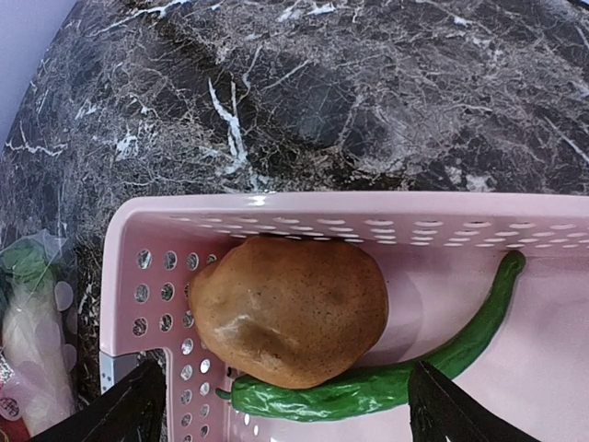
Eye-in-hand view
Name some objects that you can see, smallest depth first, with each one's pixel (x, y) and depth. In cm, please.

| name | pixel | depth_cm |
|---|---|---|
| brown potato | [286, 313] | 11.1 |
| green cucumber | [360, 390] | 12.3 |
| pink plastic basket | [438, 255] | 14.2 |
| vegetable in plastic bag | [32, 332] | 19.1 |

